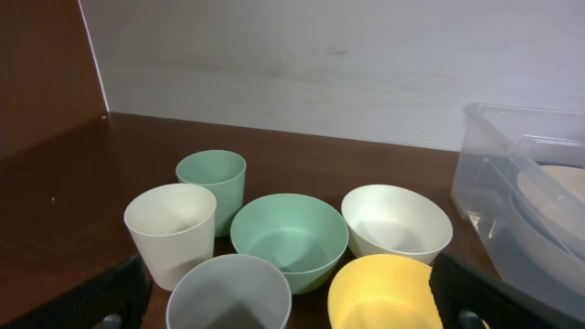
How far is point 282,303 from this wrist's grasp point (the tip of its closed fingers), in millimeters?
121

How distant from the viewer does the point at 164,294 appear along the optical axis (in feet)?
0.931

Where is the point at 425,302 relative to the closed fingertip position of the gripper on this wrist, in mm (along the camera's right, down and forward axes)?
(123, 93, 176)

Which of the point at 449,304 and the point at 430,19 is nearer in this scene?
the point at 449,304

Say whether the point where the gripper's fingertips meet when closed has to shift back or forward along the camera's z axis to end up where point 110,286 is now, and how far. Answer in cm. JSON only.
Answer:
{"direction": "back", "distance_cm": 2.0}

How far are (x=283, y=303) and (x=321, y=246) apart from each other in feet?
0.494

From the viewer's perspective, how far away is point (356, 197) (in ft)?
1.219

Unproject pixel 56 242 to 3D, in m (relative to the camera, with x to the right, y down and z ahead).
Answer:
(-0.273, 0.089, 0.337)

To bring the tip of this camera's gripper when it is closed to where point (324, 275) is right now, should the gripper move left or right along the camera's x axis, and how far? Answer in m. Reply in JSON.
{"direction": "right", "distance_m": 0.029}

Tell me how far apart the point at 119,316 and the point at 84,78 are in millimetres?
726

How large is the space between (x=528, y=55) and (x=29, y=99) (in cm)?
88.0

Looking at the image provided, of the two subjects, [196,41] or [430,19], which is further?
[196,41]

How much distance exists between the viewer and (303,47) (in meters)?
0.562

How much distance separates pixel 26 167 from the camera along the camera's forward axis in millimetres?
476

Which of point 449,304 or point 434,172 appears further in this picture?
point 434,172

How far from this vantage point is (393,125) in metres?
0.600

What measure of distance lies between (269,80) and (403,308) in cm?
47.5

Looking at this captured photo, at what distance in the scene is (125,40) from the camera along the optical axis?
2.049 feet

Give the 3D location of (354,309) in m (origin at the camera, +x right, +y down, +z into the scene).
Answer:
(0.056, 0.134, 0.275)

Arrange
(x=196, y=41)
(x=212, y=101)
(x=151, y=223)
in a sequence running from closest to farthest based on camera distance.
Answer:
(x=151, y=223) → (x=196, y=41) → (x=212, y=101)

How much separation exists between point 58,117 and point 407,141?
0.707 metres

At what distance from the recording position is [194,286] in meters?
0.208

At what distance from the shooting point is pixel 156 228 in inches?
11.67

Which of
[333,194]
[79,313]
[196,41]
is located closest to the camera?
[79,313]

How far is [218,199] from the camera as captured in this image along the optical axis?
319 mm

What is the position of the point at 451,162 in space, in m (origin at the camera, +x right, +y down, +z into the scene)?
(0.296, -0.006, 0.555)

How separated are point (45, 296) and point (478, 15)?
68.7 cm
